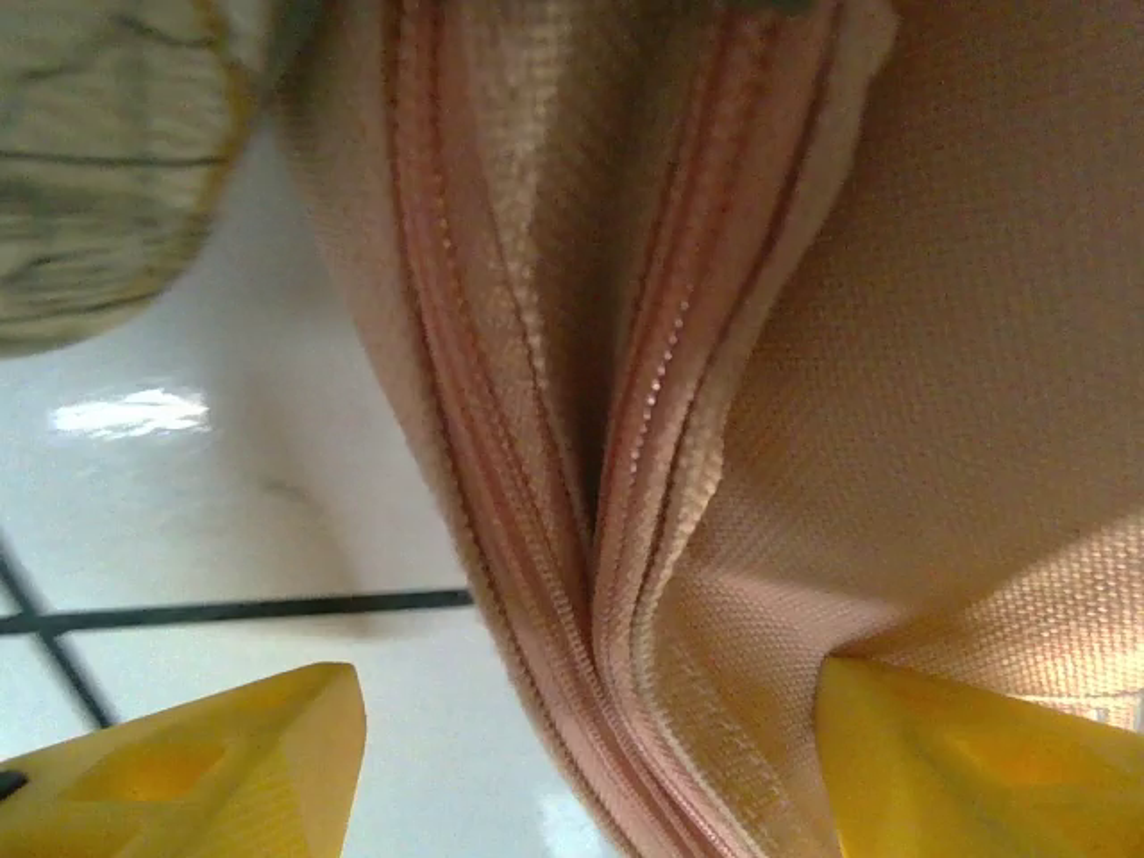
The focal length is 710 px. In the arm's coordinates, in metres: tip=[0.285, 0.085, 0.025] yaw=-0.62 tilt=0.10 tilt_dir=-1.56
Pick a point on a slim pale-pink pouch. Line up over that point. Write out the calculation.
Slim pale-pink pouch: pixel (769, 429)
Where the gripper would land: (587, 697)
Offset right in the image ~ 0.018 m
Offset up in the image ~ 0.042 m
Image right, in the arm's axes = (cos(yaw), sin(yaw)) = (cos(-0.62), sin(-0.62)) = (0.814, -0.581)
Image up, in the arm's axes = (-sin(yaw), cos(yaw)) = (0.581, 0.814)
Move = offset right * image right + offset up * image up = 0.018 * (0.814, -0.581) + 0.042 * (0.581, 0.814) = (0.039, 0.024) m
New position = tip + move = (0.285, 0.085) + (0.039, 0.024) = (0.324, 0.109) m
Length of the move = sqrt(0.039**2 + 0.024**2) = 0.046 m
Lined up already (within 0.02 m)? 0.046 >= 0.02, so no
